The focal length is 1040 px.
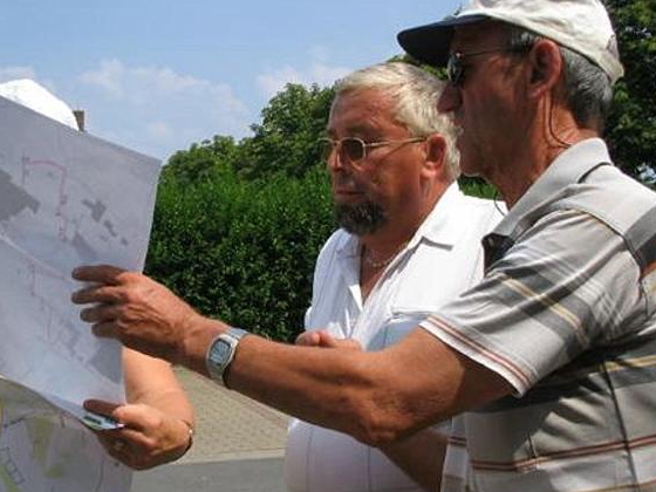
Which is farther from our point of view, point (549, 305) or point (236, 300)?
point (236, 300)

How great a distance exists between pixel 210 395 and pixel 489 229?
377 inches

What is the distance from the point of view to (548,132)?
187cm

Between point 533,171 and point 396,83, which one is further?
point 396,83

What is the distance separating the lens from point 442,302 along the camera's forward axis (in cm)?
247

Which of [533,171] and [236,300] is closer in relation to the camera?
[533,171]

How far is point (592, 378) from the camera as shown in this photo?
1672 millimetres

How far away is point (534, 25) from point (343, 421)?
76 cm

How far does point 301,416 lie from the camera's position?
5.62 ft

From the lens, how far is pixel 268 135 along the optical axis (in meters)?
56.4

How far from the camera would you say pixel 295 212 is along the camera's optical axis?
1371 cm

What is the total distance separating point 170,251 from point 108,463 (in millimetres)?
10936

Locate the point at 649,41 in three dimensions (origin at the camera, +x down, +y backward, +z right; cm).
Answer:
(-586, -3037, 920)

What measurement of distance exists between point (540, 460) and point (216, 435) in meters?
8.11

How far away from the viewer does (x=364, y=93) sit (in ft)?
9.21

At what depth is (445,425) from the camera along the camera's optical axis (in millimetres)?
2284

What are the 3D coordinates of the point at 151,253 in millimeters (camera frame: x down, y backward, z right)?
(95, -12901, -2198)

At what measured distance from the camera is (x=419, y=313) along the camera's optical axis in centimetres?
243

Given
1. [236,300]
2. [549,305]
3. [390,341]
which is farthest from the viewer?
[236,300]

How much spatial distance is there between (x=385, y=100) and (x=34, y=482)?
4.39ft

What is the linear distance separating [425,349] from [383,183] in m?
1.13

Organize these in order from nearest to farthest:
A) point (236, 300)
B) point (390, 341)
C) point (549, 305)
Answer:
point (549, 305) < point (390, 341) < point (236, 300)

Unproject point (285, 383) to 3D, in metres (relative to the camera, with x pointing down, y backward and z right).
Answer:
(0.23, -1.71, -0.07)
